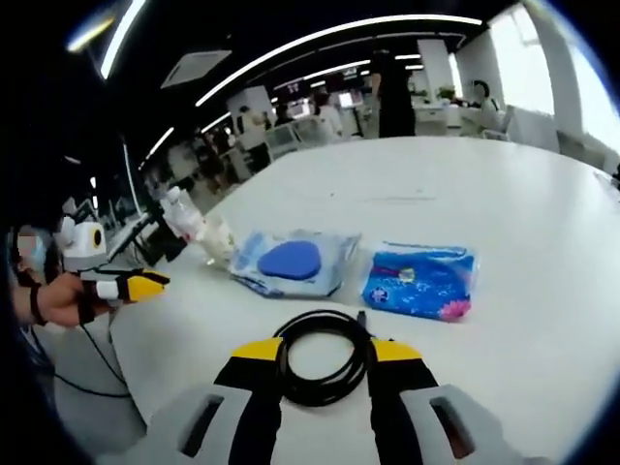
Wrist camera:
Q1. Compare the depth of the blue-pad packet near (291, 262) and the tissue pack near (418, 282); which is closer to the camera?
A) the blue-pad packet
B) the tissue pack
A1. B)

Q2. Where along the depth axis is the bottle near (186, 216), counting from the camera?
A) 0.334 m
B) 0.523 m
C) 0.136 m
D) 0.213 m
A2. A)

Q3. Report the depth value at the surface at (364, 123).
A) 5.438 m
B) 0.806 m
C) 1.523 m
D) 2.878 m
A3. D)

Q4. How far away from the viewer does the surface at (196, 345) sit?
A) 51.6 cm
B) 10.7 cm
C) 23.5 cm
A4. C)

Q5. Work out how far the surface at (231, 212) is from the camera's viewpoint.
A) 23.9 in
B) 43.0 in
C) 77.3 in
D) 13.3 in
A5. A)

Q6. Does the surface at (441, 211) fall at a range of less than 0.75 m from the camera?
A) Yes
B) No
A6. A)

